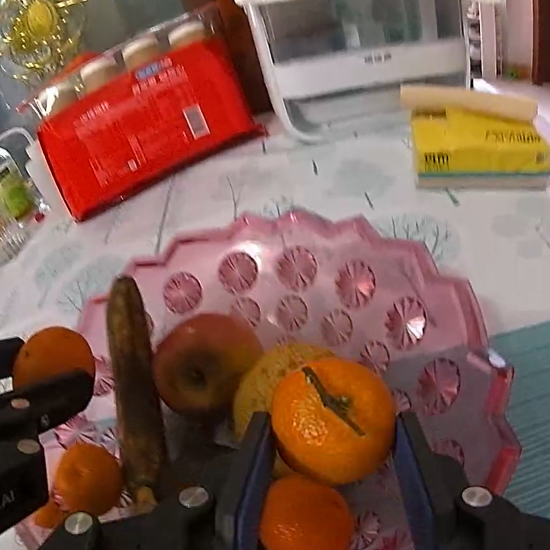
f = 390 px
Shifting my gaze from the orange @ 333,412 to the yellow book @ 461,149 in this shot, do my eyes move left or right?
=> Right.
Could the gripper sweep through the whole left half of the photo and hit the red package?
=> Yes.
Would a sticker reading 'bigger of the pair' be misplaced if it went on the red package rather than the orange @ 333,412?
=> No.
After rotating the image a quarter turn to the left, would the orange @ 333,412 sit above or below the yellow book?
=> Below.
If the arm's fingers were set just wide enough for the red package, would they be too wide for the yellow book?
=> Yes.
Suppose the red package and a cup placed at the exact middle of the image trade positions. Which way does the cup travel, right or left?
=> Left.
